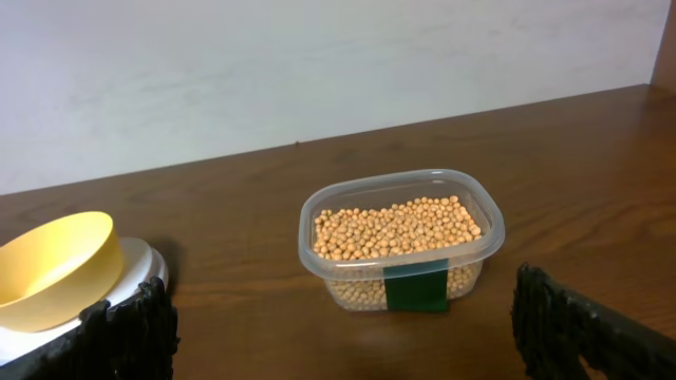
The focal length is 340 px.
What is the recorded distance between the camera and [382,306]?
279 mm

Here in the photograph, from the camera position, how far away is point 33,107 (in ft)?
1.866

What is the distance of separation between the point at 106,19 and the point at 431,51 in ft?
1.647

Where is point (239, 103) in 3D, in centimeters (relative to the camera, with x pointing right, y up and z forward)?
(-16.2, 14.3, 58.2)

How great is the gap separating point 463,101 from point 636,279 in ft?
1.296

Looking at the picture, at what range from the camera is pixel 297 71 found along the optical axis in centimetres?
55.8

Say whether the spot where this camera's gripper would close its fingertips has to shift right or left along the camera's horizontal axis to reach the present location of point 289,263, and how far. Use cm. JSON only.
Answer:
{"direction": "left", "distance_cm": 4.6}

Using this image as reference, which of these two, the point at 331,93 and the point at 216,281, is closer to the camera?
the point at 216,281

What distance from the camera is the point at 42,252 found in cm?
33.3

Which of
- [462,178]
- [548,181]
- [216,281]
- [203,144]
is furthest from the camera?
[203,144]

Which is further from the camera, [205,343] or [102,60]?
[102,60]

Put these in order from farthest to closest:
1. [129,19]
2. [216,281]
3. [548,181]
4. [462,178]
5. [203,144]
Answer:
1. [203,144]
2. [129,19]
3. [548,181]
4. [216,281]
5. [462,178]

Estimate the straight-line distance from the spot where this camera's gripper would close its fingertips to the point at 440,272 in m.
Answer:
0.173

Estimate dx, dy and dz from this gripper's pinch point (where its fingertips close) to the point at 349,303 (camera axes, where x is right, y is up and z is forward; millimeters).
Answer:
(12, -61, 188)

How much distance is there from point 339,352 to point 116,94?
1.807 ft

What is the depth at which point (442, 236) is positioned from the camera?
0.932ft

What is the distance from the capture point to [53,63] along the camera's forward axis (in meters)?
0.536

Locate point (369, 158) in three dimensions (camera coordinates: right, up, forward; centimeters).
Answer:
(5.3, 4.5, 52.6)

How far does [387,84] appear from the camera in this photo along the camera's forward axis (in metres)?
0.577

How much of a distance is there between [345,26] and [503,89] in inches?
11.49

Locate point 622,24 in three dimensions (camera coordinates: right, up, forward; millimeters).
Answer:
(464, 263, 547)

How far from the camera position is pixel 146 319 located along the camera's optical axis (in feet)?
0.274

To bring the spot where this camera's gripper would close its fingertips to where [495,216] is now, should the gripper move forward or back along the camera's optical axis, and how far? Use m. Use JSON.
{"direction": "forward", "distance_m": 0.161}

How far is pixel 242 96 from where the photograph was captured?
575 millimetres

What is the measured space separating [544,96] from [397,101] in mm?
262

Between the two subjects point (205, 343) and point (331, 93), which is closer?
point (205, 343)

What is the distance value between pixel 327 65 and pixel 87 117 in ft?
1.382
